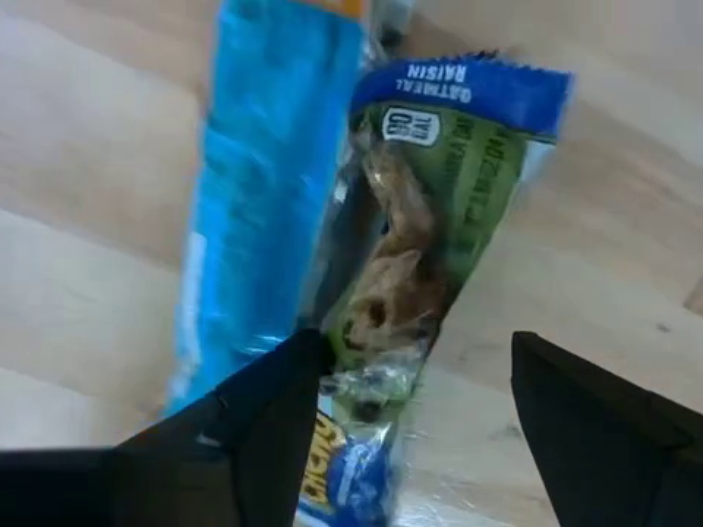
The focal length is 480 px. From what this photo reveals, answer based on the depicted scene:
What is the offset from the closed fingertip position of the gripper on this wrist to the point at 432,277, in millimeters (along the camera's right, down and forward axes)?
(1, -17, -15)

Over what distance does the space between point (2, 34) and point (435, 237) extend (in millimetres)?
101

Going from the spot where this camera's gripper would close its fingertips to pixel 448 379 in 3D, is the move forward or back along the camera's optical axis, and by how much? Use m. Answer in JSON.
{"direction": "forward", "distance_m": 0.026}

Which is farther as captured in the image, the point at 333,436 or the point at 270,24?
the point at 333,436

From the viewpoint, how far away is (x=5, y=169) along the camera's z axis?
11.4 centimetres

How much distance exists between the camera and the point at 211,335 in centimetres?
10.8

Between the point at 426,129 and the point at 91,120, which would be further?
the point at 91,120

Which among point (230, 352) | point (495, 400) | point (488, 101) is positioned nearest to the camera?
point (488, 101)

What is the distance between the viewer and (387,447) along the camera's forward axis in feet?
0.380

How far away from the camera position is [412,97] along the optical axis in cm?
8.8

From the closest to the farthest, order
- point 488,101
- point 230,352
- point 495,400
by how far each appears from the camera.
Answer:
point 488,101
point 230,352
point 495,400

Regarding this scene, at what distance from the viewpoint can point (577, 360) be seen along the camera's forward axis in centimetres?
8.6

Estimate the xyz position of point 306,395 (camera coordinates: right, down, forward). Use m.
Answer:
(-0.009, 0.026, 0.092)

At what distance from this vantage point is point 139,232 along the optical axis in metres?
0.119

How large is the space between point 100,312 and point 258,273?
0.176 feet

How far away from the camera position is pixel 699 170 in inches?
4.47

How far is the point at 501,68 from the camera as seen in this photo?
0.086m

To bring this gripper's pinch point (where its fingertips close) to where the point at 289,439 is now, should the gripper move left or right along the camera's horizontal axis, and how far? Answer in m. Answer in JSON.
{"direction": "left", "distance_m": 0.026}

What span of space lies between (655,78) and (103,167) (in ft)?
0.428

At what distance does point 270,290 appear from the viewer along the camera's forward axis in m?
0.103

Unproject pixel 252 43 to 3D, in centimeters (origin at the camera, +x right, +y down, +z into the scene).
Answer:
(-1.8, -4.1, 8.9)

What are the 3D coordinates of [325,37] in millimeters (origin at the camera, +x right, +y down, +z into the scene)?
(-5, -42, 89)

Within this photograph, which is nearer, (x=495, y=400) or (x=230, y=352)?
(x=230, y=352)

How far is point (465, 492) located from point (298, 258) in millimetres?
102

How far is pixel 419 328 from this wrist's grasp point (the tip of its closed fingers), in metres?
0.014

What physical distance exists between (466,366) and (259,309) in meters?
0.063
